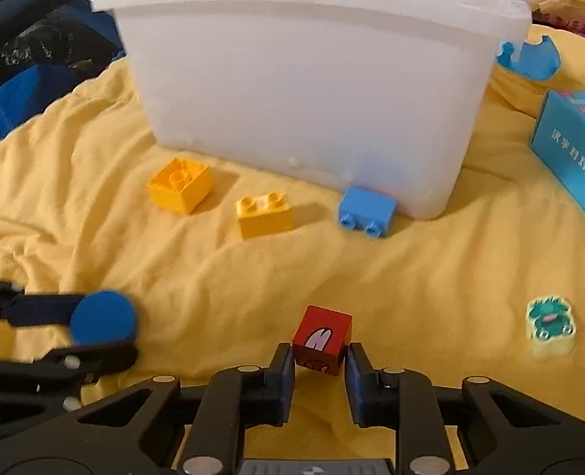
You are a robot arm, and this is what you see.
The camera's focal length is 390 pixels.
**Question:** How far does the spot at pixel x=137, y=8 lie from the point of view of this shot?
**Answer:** about 8.0 in

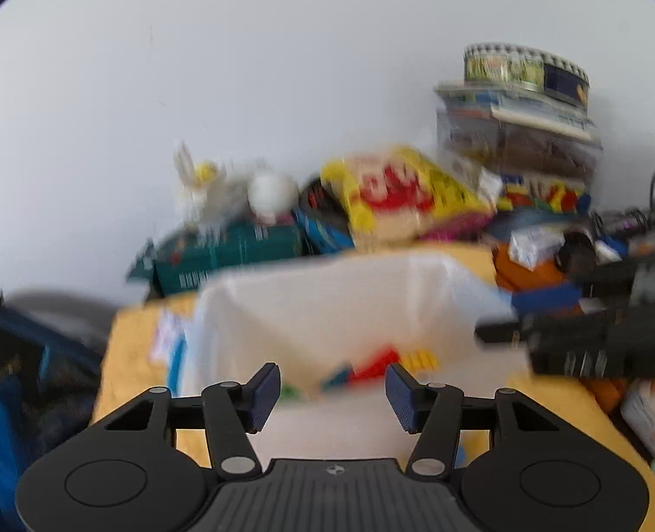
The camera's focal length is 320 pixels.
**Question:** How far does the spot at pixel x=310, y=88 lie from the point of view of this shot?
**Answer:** about 23.4 in

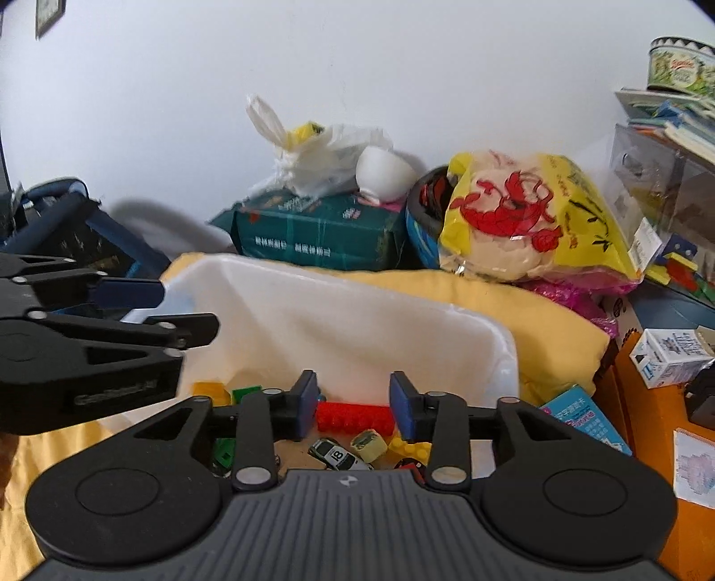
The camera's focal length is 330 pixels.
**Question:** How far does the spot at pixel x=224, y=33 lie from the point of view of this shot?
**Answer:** about 19.2 in

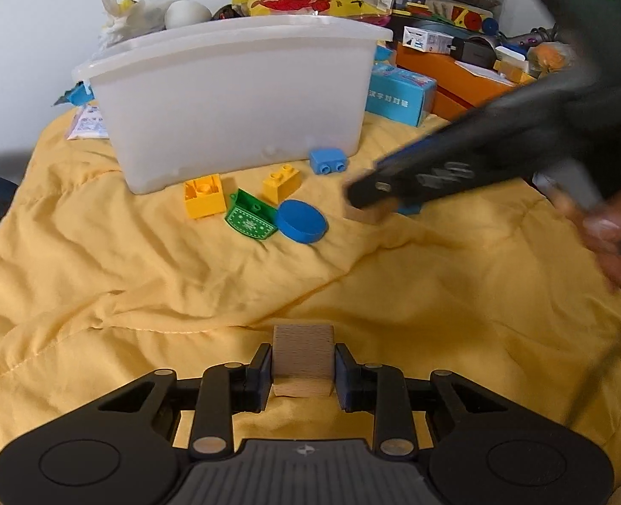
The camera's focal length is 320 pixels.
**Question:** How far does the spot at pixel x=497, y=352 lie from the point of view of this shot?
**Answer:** about 6.6 in

